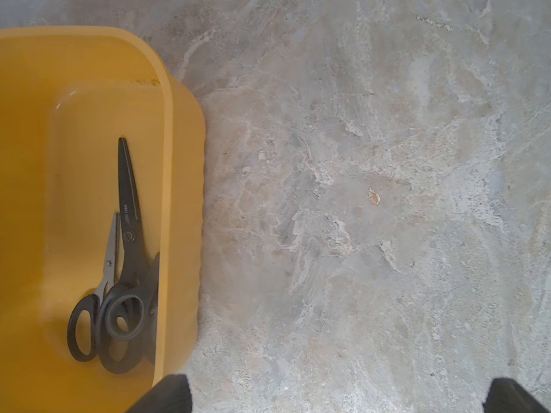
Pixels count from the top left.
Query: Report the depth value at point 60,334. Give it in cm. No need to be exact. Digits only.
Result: 33
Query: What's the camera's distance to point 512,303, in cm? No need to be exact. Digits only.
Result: 21
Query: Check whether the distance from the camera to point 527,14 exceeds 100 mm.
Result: yes
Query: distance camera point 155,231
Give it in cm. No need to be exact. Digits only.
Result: 30
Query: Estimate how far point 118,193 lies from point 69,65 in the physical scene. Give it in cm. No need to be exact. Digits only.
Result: 10
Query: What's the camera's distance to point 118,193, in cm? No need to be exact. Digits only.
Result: 31
